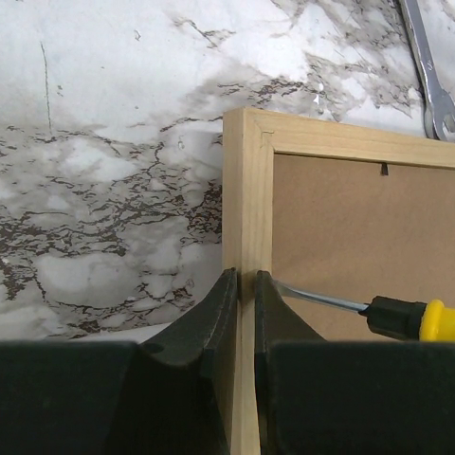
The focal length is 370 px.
### How far do the fingertips need to slide left or right to match up with the wrench at column 440, row 111, in centimeters?
15.2 cm right

### Need the left-right offset of the screwdriver at column 398, row 319 wrt the fingertips. Give it in centimeters.
5.3 cm right

### How much more must the gripper move forward for its fingers to be level with the wrench at column 440, row 111, in centimeters?
Around 19.3 cm

